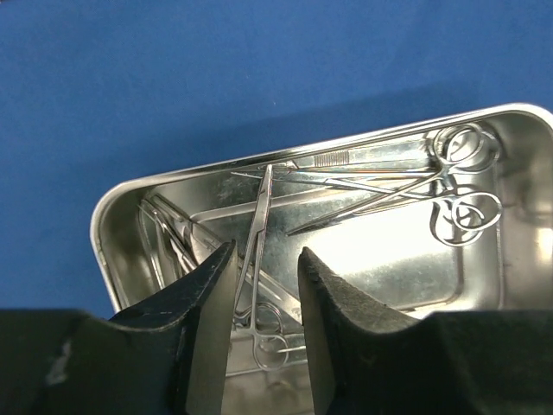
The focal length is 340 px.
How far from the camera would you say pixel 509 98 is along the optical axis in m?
0.195

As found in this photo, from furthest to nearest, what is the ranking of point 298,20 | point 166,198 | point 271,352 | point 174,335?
1. point 271,352
2. point 166,198
3. point 298,20
4. point 174,335

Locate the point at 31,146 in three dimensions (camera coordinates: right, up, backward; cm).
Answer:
(-14.6, 3.9, -20.4)

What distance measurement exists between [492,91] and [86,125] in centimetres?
24.0

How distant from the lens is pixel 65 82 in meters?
0.196

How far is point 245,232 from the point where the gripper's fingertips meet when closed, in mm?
67

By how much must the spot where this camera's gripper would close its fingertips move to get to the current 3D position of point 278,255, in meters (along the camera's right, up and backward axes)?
(0.007, -0.010, -0.068)

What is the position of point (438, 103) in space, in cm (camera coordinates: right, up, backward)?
(9.8, 6.2, -19.6)

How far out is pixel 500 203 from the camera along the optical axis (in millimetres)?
207

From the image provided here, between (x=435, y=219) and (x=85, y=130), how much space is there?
22.2 cm

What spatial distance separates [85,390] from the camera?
0.039 metres

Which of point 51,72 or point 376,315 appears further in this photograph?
point 51,72

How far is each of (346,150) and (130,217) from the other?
0.136m

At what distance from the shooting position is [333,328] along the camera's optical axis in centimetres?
7.1

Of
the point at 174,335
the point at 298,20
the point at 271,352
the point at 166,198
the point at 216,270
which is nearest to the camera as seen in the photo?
the point at 174,335

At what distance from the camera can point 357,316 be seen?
0.074 m

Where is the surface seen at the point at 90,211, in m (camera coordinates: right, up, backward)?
(-0.114, -0.001, -0.213)

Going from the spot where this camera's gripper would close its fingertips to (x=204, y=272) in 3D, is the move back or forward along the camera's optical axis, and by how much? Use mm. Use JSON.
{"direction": "back", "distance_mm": 42}

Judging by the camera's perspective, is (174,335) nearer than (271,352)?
Yes

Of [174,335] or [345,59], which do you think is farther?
[345,59]

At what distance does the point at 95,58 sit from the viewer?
0.193m

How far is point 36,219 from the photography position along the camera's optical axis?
21.4 cm

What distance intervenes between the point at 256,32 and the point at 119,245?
0.144 m

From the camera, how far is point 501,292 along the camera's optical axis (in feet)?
0.728

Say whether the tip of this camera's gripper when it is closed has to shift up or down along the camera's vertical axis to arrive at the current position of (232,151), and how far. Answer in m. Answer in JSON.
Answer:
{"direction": "up", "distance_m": 0.054}

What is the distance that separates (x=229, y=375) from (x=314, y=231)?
122 mm

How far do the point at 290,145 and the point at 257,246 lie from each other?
0.219 feet
